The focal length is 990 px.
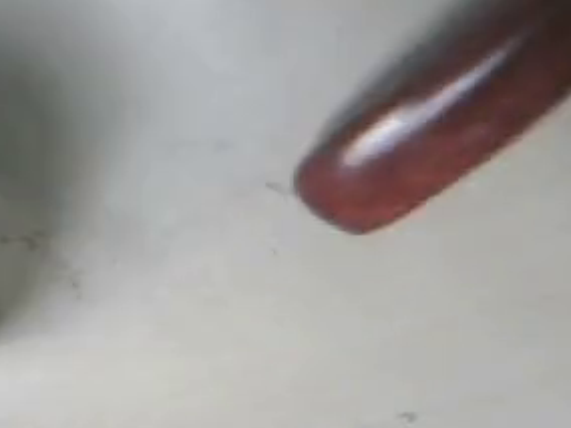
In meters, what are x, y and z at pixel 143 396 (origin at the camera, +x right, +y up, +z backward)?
(-0.029, -0.038, -0.204)

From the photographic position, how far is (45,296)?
0.621 feet

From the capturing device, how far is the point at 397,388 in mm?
175

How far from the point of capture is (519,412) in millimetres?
170

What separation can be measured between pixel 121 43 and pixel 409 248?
5.2 centimetres

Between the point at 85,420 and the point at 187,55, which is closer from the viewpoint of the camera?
the point at 187,55

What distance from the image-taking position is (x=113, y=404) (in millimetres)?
211

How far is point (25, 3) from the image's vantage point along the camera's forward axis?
139 mm

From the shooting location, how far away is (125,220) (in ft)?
0.543

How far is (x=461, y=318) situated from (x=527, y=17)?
5.9cm

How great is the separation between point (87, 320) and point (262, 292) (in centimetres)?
4.2

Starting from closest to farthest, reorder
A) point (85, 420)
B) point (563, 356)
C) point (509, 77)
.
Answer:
point (509, 77)
point (563, 356)
point (85, 420)

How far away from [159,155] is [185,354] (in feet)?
0.167

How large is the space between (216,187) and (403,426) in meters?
0.061

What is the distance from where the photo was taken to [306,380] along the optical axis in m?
0.182

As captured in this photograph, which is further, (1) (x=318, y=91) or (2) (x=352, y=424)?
(2) (x=352, y=424)

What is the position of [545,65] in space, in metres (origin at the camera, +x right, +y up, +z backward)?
(0.028, 0.016, -0.115)

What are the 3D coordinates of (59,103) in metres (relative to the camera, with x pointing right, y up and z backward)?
(-0.035, 0.017, -0.151)

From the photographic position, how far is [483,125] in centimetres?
12.2

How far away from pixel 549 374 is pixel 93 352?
0.088 meters

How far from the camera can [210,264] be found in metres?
0.167

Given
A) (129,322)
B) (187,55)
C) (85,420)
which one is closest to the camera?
(187,55)
